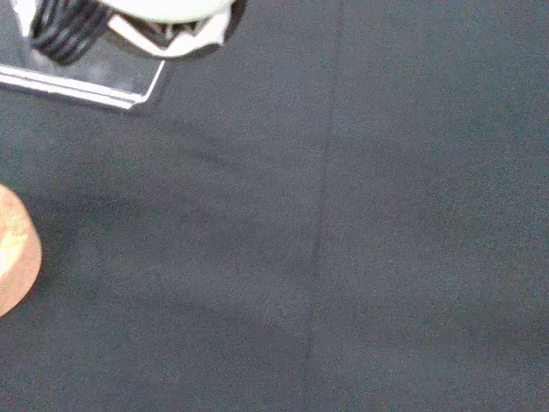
**Question:** Say whether point 229,140 is located less than 0.8 m from the camera that shot this.
Options: Yes | No
**Answer:** Yes

**Question:** Of the two, point 252,161 and point 334,295, which one is farther back?
Options: point 252,161 | point 334,295
**Answer:** point 252,161

**Question:** Please tell me the depth of point 344,116 as seen from the camera.
Options: 0.218 m | 0.399 m
**Answer:** 0.399 m

**Question:** Camera-to-point 512,92 range?
Options: 0.096 m | 0.449 m | 0.971 m | 0.207 m
**Answer:** 0.449 m

**Question:** Tell me how far into the scene point 304,360 sits, measured from the camera.
Options: 1.726 m | 0.281 m | 0.515 m | 0.943 m
**Answer:** 0.281 m

**Question:** Range to point 364,196?
Options: 0.596 m | 0.356 m
**Answer:** 0.356 m

**Question:** Find the distance between point 229,140 and point 252,161.
Options: 0.024 m | 0.014 m
**Answer:** 0.024 m

